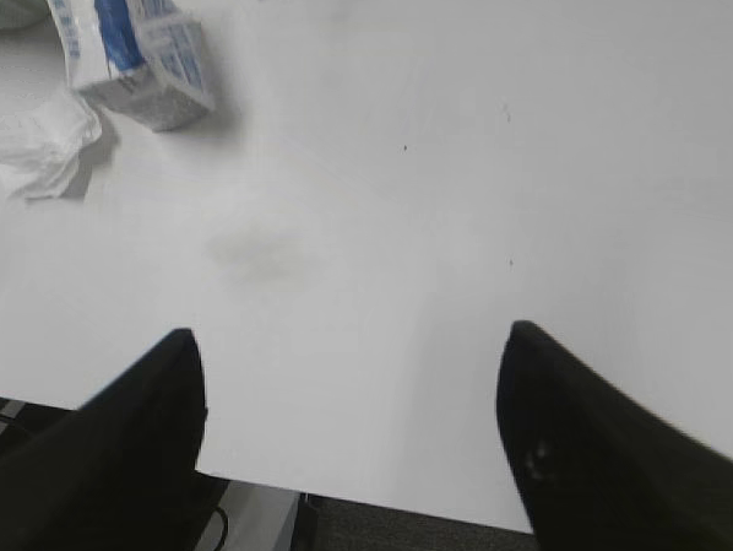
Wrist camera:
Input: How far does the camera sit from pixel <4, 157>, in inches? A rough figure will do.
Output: 13 inches
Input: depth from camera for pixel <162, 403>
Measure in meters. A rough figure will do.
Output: 0.10 meters
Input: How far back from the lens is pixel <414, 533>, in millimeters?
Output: 1155 millimeters
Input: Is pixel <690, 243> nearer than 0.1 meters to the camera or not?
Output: no
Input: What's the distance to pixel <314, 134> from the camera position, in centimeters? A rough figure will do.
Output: 35 centimeters
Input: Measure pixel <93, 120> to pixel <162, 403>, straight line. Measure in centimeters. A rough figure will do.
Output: 29 centimeters
